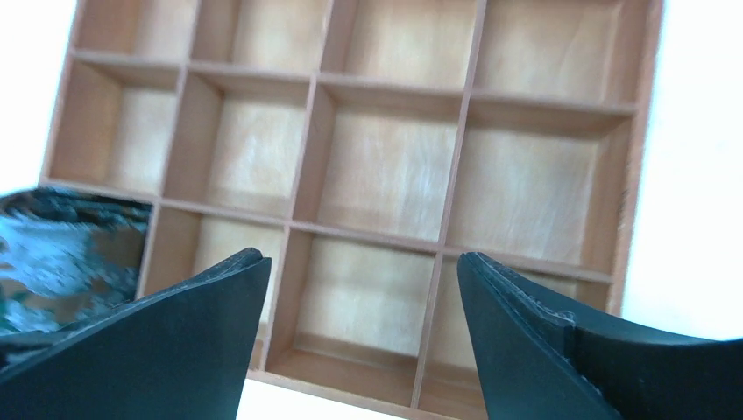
[INFO] range to the fabric at <73, 234> from gripper tips: 15.8 centimetres
